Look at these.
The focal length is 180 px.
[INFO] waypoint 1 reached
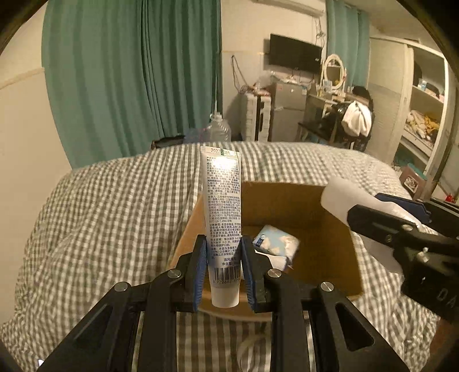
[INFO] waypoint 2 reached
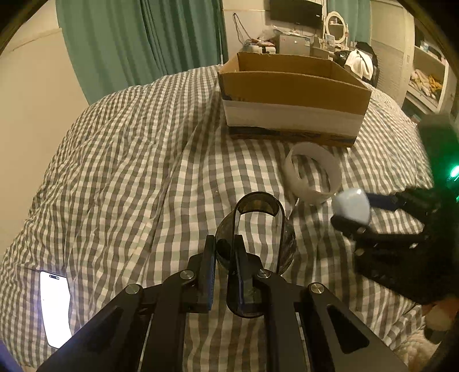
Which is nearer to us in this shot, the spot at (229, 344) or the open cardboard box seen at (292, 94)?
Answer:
the spot at (229, 344)
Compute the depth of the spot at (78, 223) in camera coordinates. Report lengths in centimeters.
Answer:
about 22.1 cm
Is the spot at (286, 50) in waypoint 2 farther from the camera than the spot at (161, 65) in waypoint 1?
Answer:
no
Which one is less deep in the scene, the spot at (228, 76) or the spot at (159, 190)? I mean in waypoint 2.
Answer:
the spot at (228, 76)
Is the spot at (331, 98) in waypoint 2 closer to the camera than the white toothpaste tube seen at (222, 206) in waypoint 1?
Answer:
no
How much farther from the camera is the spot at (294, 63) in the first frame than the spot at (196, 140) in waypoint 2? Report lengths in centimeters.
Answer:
134.7 cm
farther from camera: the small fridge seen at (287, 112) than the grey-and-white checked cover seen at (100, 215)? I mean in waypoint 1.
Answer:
yes
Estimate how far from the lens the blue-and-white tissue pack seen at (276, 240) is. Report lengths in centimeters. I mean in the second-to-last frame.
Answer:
about 28.3 cm
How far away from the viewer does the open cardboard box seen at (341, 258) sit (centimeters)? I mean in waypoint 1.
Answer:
about 20.2 cm
